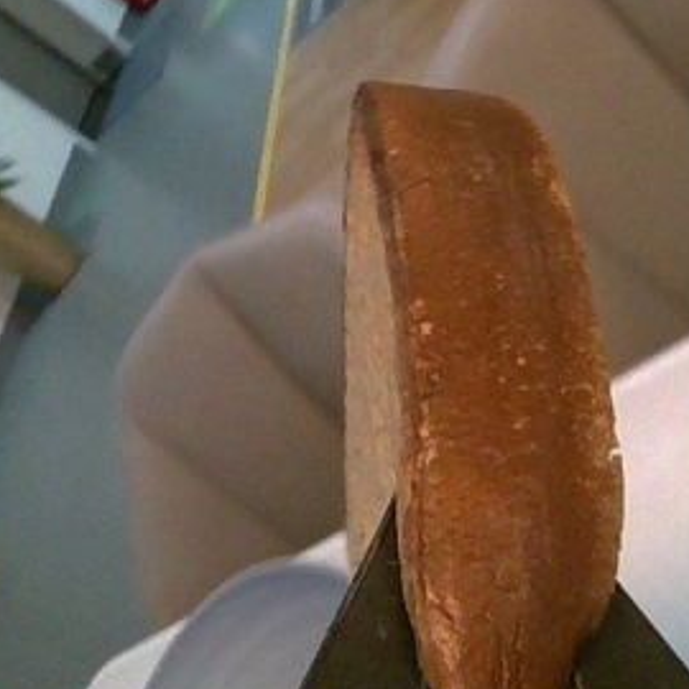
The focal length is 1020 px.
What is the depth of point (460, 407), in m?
0.079
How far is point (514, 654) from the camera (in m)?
0.073
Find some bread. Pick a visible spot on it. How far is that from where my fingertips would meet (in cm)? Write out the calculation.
Where the fingertips would meet: pixel (467, 512), depth ≈ 10.0 cm
Bread: pixel (481, 412), depth ≈ 7.9 cm
Forward = object depth - fingertip depth = 7.9 - 10.0 = -2.1 cm
Right of the fingertips ≈ -0.1 cm
Down from the fingertips ≈ -1.3 cm
Total distance = √(forward² + right² + down²) = √((-2.1)² + (-0.1)² + (-1.3)²) = 2.5 cm
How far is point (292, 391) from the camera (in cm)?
94.8
